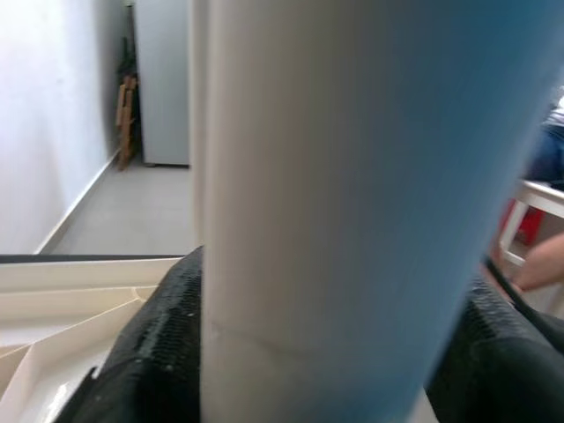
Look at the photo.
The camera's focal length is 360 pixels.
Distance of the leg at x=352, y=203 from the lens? 5.5 cm
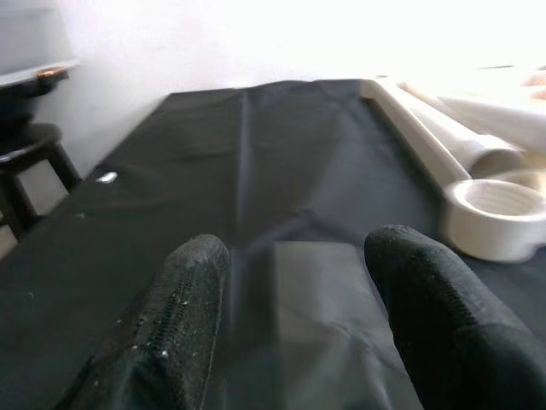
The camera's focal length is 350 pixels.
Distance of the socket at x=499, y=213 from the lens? 25.1 cm
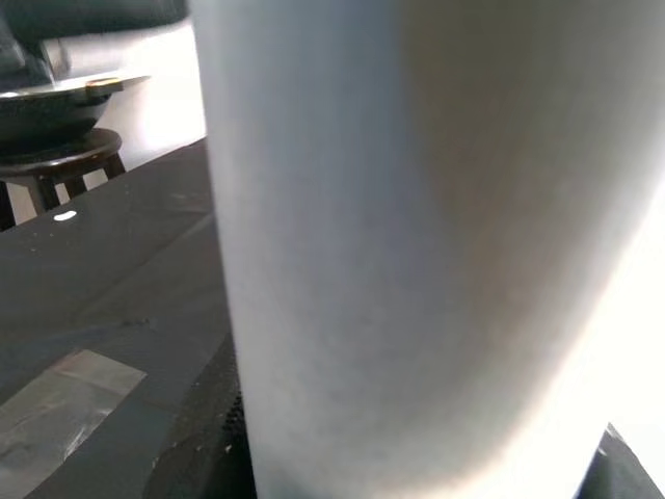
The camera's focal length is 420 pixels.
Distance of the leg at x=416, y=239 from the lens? 4.6 cm
